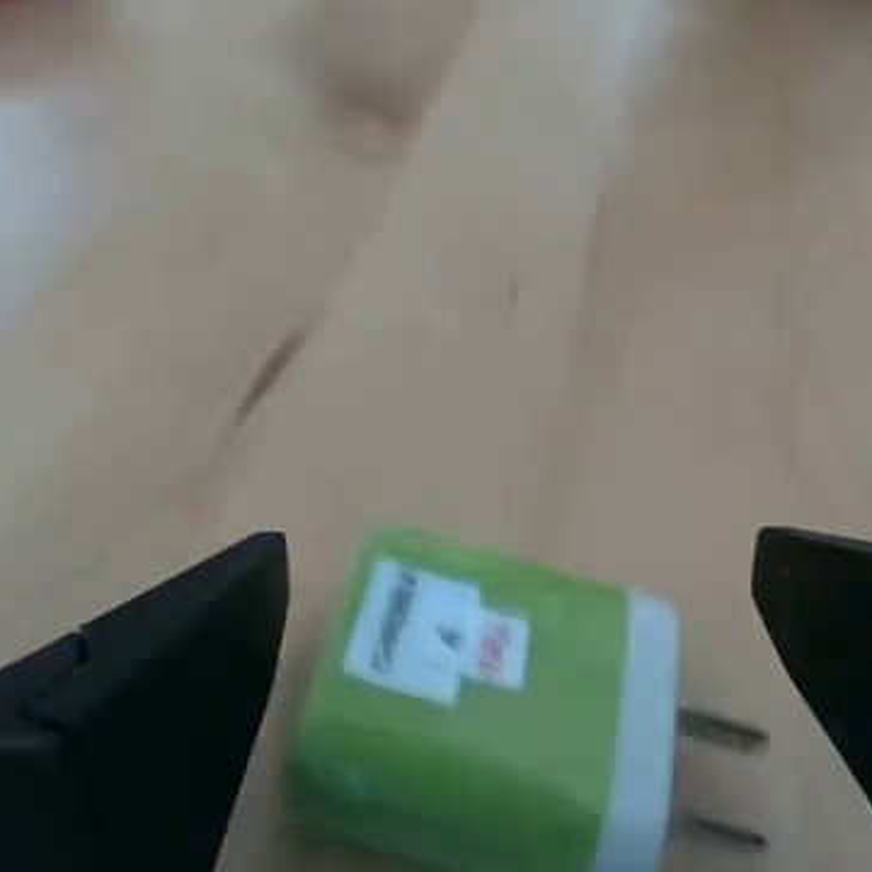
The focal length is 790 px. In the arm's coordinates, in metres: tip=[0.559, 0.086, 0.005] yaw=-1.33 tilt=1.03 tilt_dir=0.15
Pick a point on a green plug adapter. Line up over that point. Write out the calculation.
Green plug adapter: at (480, 703)
Going straight down, the gripper lands at: (510, 618)
Offset right in the picture ≈ -0.010 m
Offset up in the picture ≈ -0.025 m
Picture right, in the arm's axes = (cos(yaw), sin(yaw)) = (cos(-1.33), sin(-1.33)) = (0.238, -0.971)
Picture up, in the arm's axes = (-sin(yaw), cos(yaw)) = (0.971, 0.238)
Move = offset right × picture right + offset up × picture up = -0.010 × (0.238, -0.971) + (-0.025) × (0.971, 0.238) = (-0.027, 0.004) m
Target = tip + move = (0.559, 0.086) + (-0.027, 0.004) = (0.532, 0.090) m
Distance to move = √((-0.027)² + 0.004²) = 0.027 m
Lined up before moving (within 0.02 m)? 0.027 ≥ 0.02, so no
